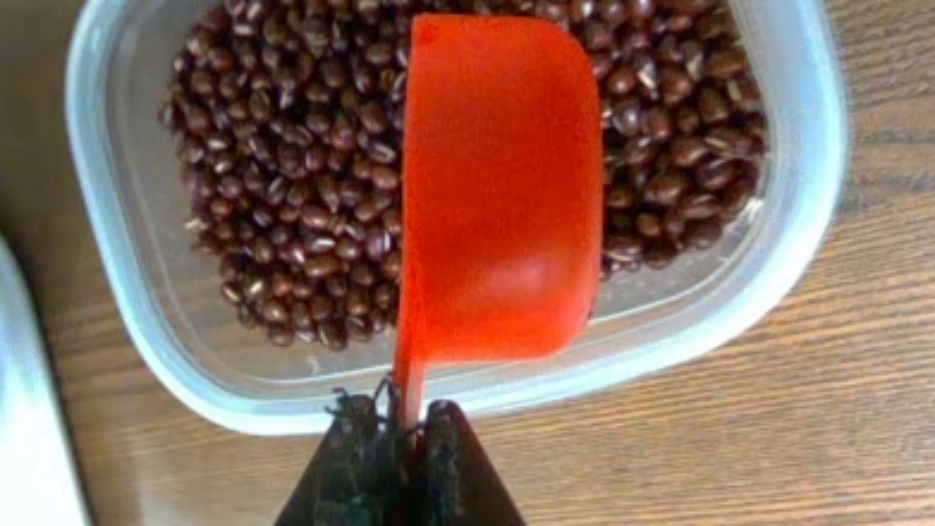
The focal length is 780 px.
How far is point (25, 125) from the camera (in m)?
0.310
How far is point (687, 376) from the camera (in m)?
0.202
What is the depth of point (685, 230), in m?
0.156
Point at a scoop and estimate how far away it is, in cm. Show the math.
Position in the image: (503, 111)
Edge pixels: (496, 360), (508, 19)
Span in the image = √((508 - 496)² + (360 - 19)²) = 341 px
True span ≈ 4.8 cm
Distance = focal length × true span / span in the image = 780 × 4.8 / 341 = 11.0 cm
